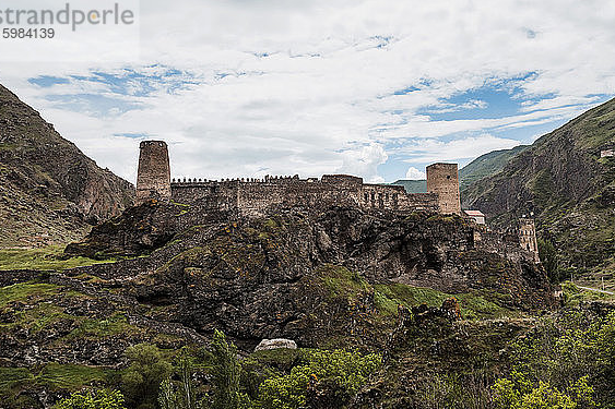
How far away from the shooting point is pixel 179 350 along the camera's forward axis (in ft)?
112

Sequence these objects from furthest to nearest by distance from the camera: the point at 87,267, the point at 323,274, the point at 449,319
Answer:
the point at 323,274 > the point at 87,267 > the point at 449,319

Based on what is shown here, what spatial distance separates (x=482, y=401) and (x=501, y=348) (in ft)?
12.1

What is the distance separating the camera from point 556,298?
185 ft

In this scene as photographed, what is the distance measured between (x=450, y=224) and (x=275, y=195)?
2157cm

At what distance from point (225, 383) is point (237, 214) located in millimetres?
22065

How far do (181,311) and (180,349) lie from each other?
5.21m

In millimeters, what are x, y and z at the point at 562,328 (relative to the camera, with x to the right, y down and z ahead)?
(11506, 5633, 20751)

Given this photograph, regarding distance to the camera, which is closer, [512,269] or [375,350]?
[375,350]

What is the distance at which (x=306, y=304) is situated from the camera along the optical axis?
139 ft

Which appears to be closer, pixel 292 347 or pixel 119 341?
pixel 119 341

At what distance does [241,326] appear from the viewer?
40.5 metres

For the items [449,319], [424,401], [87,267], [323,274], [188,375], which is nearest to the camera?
[424,401]

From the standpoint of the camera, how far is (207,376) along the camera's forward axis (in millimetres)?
32244

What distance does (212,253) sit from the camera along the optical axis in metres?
42.1

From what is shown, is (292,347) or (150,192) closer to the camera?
(292,347)

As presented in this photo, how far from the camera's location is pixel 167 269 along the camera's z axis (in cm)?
4040

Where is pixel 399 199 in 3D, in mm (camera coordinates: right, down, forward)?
(13259, -782, 65894)

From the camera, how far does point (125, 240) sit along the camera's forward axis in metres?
44.3

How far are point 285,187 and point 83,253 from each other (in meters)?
21.8

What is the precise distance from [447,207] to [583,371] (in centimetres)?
5289

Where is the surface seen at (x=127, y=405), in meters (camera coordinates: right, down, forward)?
(-11.46, 12.78, 28.92)

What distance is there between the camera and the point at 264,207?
164ft
